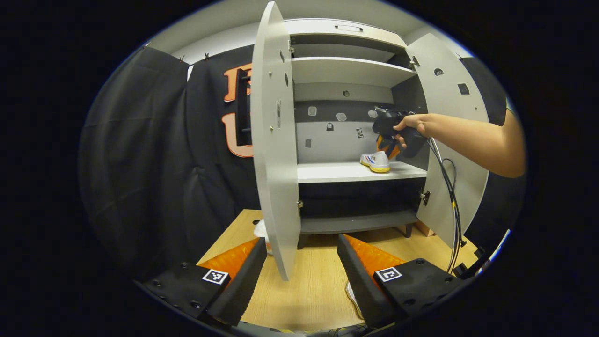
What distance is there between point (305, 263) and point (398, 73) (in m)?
0.913

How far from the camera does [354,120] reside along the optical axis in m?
0.652

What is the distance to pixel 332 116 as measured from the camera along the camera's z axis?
2.138 ft

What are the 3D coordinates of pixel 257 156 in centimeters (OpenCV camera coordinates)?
(-5.2, -1.9, 17.7)

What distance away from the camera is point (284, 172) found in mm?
277

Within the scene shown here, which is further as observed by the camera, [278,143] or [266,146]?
[278,143]

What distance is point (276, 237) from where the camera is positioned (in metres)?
0.216

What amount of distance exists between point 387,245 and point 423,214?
20.4cm

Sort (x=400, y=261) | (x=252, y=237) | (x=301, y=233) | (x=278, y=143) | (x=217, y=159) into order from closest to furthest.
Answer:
(x=400, y=261) → (x=278, y=143) → (x=301, y=233) → (x=252, y=237) → (x=217, y=159)

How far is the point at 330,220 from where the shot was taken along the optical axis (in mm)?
539

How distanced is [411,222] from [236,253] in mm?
617

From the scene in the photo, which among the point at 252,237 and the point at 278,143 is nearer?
the point at 278,143

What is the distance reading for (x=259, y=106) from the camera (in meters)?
0.161

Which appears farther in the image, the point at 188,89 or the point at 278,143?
the point at 188,89

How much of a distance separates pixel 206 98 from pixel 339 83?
84.1 centimetres

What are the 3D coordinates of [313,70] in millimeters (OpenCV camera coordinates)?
(54, -446, 462)

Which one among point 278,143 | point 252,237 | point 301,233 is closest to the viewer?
point 278,143

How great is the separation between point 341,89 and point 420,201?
669 millimetres

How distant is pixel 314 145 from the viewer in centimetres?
70.3

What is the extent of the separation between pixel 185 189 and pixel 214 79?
0.864m

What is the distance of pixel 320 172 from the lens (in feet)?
1.679

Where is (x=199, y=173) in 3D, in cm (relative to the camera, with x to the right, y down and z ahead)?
(-69.2, 2.7, 87.0)

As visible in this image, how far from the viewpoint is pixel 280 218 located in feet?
0.789
